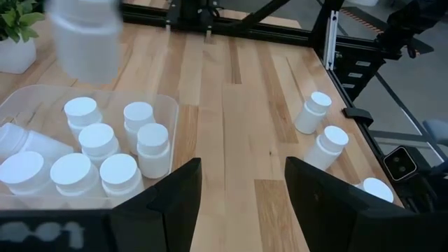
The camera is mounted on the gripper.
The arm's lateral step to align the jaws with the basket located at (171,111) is three inches left.
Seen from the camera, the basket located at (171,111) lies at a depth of thirteen inches.
